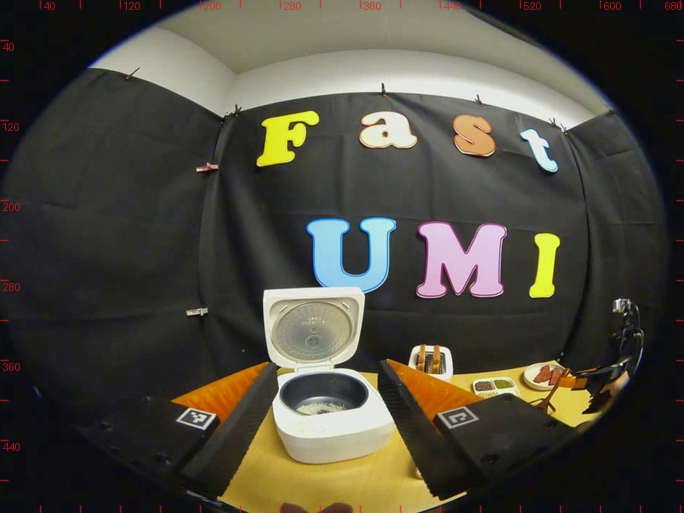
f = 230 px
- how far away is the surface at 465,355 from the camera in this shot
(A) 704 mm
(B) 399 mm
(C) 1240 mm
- A
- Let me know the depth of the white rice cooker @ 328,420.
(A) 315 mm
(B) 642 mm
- A
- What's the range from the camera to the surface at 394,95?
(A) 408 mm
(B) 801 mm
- B
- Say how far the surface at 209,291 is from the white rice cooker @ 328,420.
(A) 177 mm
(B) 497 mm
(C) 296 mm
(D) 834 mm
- D
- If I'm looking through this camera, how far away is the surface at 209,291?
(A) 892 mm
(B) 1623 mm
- A
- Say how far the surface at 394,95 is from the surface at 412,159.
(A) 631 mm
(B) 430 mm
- B
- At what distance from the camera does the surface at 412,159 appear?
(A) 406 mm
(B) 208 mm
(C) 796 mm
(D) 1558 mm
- C
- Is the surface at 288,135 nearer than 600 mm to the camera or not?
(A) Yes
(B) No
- B
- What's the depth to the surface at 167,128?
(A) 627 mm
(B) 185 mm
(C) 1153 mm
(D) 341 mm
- A
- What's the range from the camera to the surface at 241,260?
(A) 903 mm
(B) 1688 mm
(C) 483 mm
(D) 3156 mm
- A
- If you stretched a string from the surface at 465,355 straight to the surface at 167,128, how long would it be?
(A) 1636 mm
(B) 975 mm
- A
